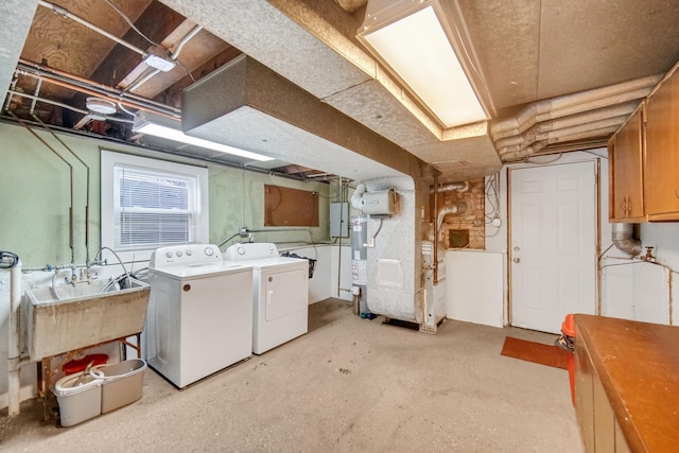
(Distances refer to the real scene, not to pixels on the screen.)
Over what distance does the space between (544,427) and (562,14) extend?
2.47 m

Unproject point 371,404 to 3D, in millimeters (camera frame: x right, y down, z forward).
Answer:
(254, 1397, 2139)

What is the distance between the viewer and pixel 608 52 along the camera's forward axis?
4.86 ft

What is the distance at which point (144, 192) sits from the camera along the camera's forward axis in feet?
9.76

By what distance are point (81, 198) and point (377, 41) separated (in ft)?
9.59

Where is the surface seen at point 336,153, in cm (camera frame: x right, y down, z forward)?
(-2, -61, 228)

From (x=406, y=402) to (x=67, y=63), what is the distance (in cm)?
334

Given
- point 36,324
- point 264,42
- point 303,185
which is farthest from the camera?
point 303,185

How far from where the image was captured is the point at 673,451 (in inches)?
25.5

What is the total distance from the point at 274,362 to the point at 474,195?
3507mm

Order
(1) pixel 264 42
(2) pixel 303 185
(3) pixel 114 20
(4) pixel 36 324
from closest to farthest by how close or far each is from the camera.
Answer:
(1) pixel 264 42, (3) pixel 114 20, (4) pixel 36 324, (2) pixel 303 185

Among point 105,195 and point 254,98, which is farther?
point 105,195

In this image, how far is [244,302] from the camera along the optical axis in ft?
9.14

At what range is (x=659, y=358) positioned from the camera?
108 centimetres

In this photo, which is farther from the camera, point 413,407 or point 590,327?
point 413,407

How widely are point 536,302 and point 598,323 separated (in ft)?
8.34

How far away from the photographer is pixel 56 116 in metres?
2.34

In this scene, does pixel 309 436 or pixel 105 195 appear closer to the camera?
pixel 309 436

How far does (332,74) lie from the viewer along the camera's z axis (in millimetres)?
1297

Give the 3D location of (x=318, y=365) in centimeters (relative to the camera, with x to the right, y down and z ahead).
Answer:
(-21, 138, 272)

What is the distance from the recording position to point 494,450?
1699mm

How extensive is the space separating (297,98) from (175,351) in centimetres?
231

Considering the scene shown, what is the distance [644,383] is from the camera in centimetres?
91
